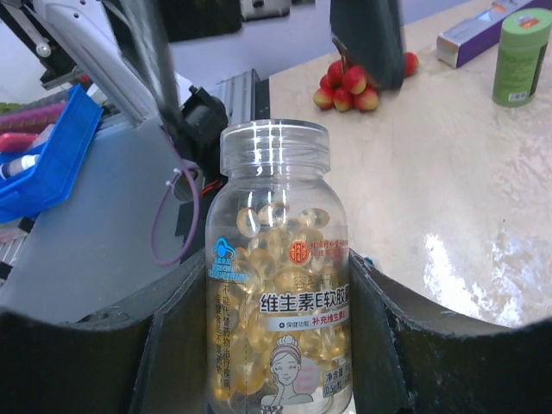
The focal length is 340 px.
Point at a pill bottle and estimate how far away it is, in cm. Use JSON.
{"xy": [277, 250], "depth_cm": 9.8}
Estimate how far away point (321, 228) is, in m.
0.104
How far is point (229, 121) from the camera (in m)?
0.679
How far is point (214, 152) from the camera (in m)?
0.531
